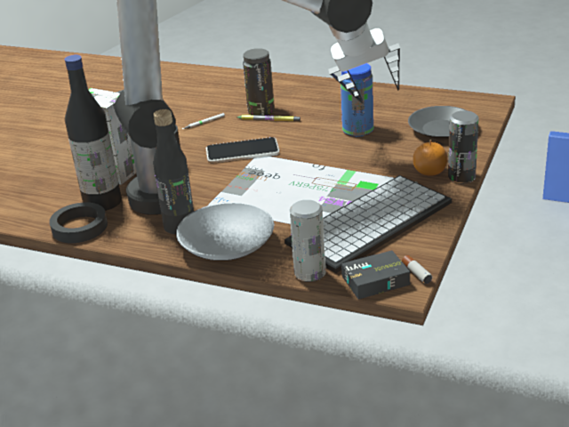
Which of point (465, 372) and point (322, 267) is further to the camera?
point (465, 372)

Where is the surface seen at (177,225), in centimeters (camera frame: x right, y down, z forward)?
(-19.5, 2.2, 165.5)

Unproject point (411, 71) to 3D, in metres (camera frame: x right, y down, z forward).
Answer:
(0.615, -0.688, 4.410)

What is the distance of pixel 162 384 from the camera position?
2654mm

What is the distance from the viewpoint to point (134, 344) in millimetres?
2816

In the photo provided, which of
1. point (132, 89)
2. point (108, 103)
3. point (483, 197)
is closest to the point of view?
point (132, 89)

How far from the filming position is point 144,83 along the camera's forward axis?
1610mm

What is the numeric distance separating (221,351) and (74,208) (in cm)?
113.7

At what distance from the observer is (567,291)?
2890 millimetres

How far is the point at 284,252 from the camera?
1.593 metres

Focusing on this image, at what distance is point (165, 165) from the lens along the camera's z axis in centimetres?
159.1

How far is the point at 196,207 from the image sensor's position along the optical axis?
1740 mm

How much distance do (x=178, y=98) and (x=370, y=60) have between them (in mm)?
595

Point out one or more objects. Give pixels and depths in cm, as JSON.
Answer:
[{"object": "plate", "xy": [433, 121], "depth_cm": 196.7}, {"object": "jar", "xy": [354, 108], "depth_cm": 189.9}]

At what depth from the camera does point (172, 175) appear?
63.01 inches

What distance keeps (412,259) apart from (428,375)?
1174 millimetres

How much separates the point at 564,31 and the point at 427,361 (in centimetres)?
266.9

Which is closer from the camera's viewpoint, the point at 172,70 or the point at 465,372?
the point at 172,70
